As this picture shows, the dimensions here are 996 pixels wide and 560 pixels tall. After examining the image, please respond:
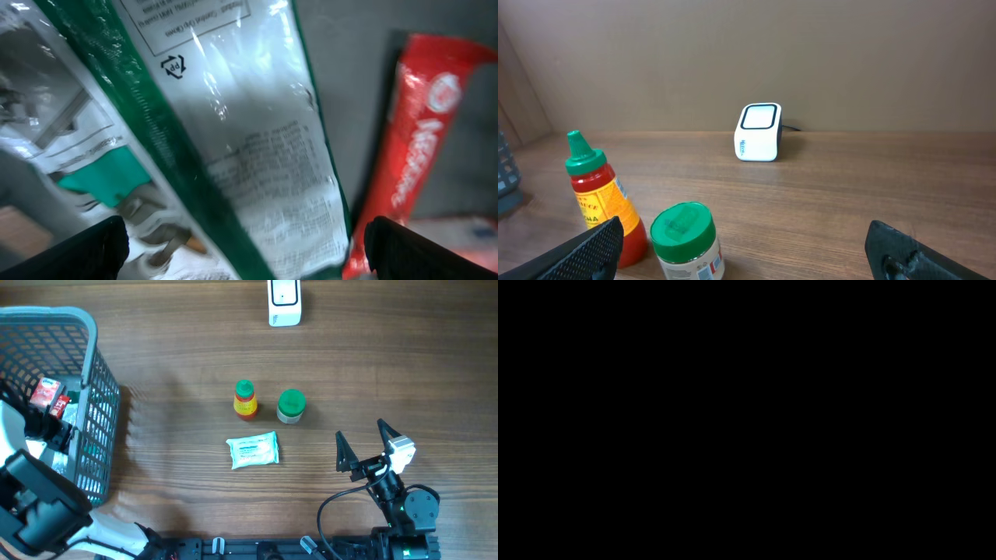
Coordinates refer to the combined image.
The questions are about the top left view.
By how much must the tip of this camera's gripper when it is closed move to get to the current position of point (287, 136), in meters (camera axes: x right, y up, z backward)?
(0.018, 0.035, -0.022)

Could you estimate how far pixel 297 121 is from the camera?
11.4 centimetres

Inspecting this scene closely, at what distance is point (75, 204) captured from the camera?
12.6cm

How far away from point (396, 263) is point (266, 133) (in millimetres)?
68

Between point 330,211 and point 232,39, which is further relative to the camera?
point 330,211

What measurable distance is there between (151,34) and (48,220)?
0.363ft

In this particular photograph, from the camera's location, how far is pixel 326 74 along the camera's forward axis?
103 millimetres

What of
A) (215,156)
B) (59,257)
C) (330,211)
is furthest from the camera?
(330,211)

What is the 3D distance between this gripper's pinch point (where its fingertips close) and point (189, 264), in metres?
0.082

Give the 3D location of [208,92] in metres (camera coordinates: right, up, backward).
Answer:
(-0.017, 0.020, -0.104)

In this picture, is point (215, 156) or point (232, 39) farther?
point (215, 156)

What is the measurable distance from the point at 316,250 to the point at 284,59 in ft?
0.384

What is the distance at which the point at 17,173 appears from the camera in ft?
0.377

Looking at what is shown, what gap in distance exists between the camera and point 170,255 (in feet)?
0.484

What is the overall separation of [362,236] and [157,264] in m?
0.125

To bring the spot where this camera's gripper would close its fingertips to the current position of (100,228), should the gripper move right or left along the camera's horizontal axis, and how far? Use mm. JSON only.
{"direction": "left", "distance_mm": 48}

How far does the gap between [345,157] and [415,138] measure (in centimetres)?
3.4

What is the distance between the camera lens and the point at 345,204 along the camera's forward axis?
0.142 metres

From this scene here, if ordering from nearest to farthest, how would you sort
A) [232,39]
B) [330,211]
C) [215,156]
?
1. [232,39]
2. [215,156]
3. [330,211]

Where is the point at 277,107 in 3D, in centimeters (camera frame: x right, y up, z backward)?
(1.2, 1.4, -11.0)

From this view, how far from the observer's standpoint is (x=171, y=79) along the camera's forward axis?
100mm

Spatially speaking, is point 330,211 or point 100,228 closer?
point 100,228

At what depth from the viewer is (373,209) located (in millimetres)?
144

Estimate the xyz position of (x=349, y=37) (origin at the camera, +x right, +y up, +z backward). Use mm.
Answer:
(38, 39, -96)

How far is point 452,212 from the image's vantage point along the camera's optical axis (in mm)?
150

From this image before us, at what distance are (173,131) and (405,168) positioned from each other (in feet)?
0.380

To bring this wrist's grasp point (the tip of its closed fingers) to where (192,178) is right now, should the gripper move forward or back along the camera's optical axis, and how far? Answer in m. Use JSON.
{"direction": "forward", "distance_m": 0.030}
